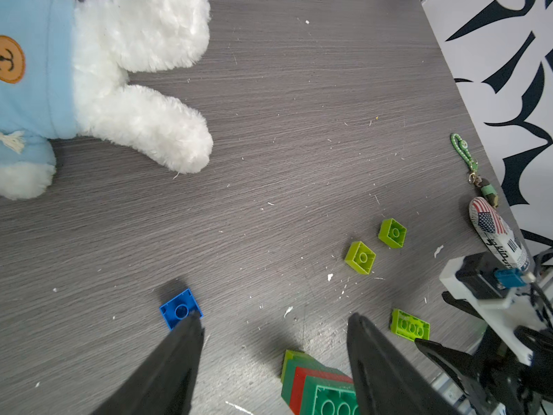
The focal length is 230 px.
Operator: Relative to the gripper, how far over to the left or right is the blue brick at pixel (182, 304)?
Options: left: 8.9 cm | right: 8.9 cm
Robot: left: 8.9 cm
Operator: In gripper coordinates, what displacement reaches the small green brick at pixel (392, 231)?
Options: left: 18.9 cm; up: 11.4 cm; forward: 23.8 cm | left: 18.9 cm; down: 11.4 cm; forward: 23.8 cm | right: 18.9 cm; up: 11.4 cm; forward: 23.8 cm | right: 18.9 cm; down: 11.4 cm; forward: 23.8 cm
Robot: right: 18.9 cm; down: 11.4 cm; forward: 23.8 cm
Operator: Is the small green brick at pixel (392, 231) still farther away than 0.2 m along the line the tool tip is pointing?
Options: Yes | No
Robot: Yes
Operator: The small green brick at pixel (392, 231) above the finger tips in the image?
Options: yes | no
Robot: yes
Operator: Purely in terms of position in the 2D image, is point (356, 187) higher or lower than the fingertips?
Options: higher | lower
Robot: higher
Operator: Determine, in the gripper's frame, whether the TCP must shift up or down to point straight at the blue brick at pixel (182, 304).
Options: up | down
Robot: down
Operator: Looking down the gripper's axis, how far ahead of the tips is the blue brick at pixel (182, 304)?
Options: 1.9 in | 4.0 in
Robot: 4.0 in
